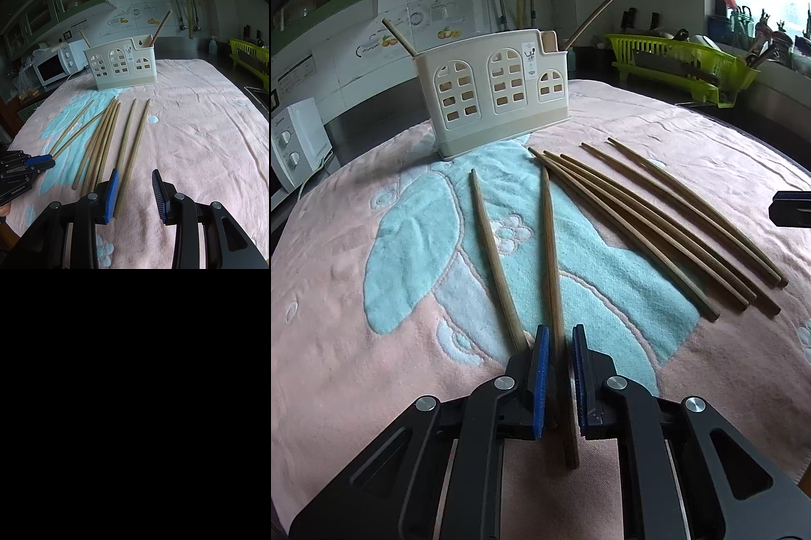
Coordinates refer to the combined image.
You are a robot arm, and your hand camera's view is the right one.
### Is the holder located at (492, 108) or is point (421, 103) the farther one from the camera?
Point (421, 103) sits farther back.

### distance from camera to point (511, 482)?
8.4cm from the camera.

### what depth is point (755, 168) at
It's 22.2cm away.

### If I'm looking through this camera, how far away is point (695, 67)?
42.9cm from the camera.

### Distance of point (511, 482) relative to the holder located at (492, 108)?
Roughly 34.1cm in a straight line.

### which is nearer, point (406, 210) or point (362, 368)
Point (362, 368) is nearer.

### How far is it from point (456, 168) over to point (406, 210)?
Estimated: 7.6cm.

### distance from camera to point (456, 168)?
I'd say 25.9cm.

